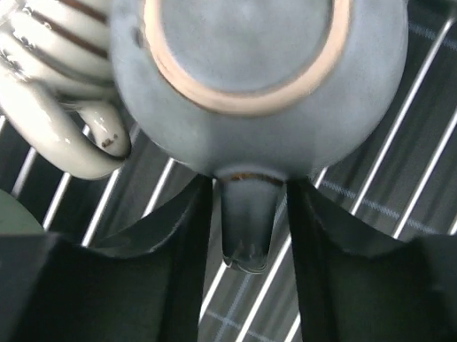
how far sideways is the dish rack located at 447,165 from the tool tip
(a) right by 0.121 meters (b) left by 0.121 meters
a
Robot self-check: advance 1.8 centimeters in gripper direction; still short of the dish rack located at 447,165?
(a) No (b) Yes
b
